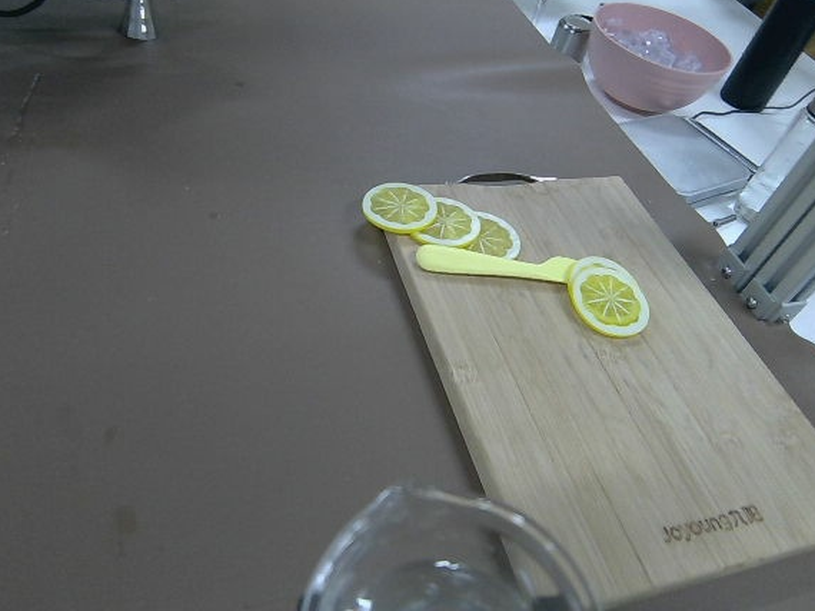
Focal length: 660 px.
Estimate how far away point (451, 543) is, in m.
0.36
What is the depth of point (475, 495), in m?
0.38
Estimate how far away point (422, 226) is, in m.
0.50
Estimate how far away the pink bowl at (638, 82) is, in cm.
85.5
